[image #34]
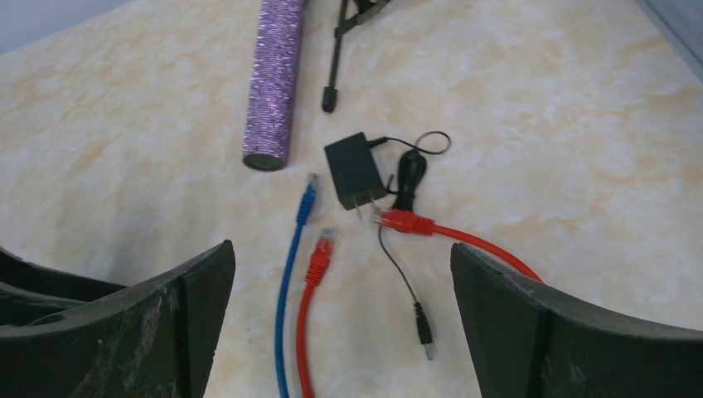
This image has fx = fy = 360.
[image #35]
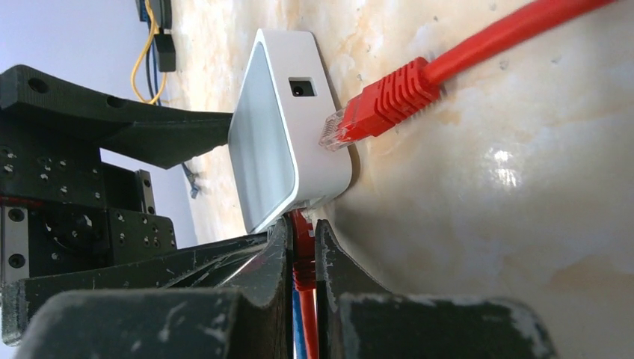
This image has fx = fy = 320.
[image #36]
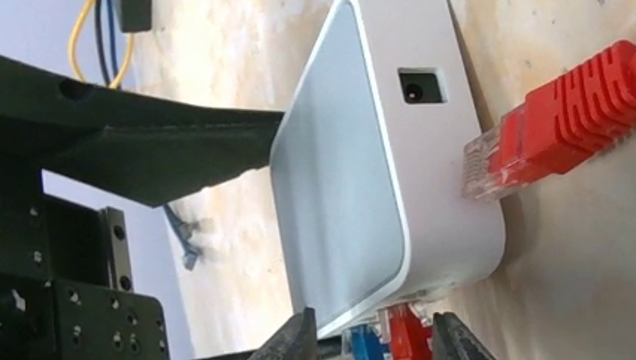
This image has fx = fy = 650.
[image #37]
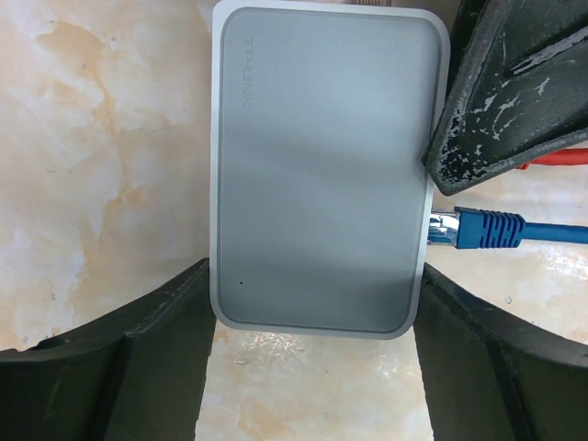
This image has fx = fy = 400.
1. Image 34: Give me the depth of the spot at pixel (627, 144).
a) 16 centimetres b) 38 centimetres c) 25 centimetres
c) 25 centimetres
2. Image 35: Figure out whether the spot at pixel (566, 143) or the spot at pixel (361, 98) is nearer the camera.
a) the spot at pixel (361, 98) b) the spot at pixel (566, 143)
b) the spot at pixel (566, 143)
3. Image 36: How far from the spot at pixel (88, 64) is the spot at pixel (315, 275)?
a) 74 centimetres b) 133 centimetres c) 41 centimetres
a) 74 centimetres
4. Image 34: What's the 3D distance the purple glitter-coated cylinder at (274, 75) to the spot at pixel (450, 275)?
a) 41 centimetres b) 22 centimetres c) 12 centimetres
b) 22 centimetres
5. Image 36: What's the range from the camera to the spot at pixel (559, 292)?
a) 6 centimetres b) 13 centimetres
b) 13 centimetres
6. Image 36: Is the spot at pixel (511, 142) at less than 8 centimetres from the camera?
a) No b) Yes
a) No
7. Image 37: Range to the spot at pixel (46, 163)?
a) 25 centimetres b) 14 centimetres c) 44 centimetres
b) 14 centimetres
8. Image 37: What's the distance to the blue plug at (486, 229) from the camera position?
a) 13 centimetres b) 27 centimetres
a) 13 centimetres
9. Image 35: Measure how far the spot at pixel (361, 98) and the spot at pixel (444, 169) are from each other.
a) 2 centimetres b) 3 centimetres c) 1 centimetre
b) 3 centimetres
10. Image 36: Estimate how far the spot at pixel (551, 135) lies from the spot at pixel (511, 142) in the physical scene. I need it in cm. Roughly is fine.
1 centimetre
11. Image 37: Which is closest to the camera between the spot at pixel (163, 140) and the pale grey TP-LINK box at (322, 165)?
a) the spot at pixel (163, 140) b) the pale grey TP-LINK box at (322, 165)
b) the pale grey TP-LINK box at (322, 165)
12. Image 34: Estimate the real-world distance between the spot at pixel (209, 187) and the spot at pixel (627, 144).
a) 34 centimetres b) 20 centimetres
a) 34 centimetres
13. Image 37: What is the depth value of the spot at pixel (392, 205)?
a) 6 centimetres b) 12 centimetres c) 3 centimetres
b) 12 centimetres
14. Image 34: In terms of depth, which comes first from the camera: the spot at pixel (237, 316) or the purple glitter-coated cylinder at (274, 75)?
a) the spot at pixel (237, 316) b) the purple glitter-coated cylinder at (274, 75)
a) the spot at pixel (237, 316)
